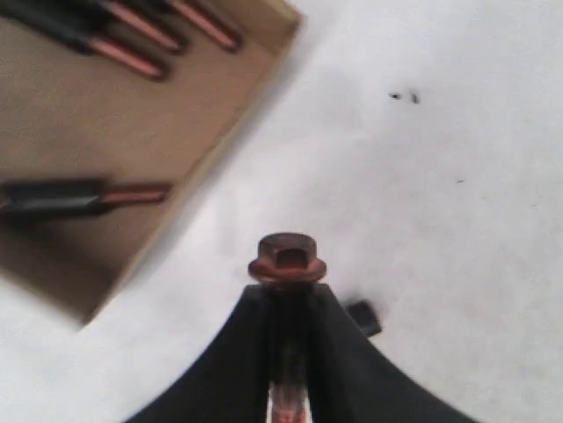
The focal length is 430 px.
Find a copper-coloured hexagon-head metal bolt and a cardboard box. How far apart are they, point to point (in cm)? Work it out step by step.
Copper-coloured hexagon-head metal bolt: at (288, 262), depth: about 10.3 cm
Cardboard box: at (79, 116), depth: about 22.6 cm
Gap in the image plane: about 12.0 cm
Depth gap = 22.6 - 10.3 = 12.3 cm
Distance = sqrt(gap in the image plane^2 + depth gap^2) = sqrt(12.0^2 + 12.3^2) = 17.2 cm
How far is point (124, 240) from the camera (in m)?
0.233
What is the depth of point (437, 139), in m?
0.237
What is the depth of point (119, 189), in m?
0.227
